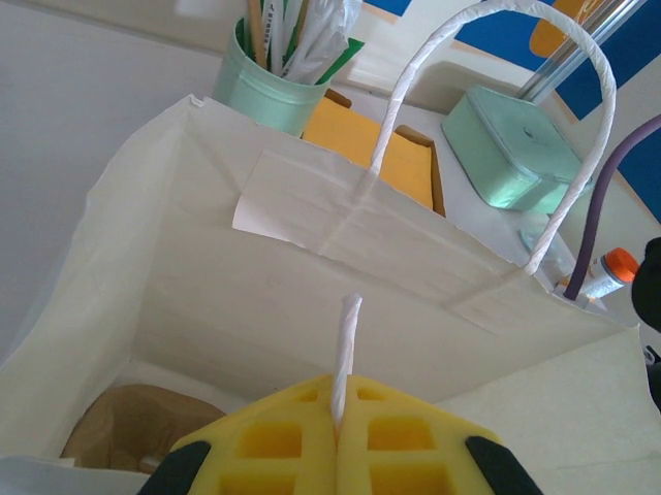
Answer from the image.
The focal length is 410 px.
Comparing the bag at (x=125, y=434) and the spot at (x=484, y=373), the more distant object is the bag at (x=125, y=434).
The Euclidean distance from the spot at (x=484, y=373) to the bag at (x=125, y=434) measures twenty-four centimetres.
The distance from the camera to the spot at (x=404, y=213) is sixteen centimetres.
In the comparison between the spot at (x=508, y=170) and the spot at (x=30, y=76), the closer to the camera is the spot at (x=30, y=76).
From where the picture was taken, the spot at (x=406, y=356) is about twenty-three centimetres away.
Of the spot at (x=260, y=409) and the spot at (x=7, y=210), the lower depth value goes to the spot at (x=260, y=409).
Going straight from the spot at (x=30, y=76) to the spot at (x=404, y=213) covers forty-seven centimetres.
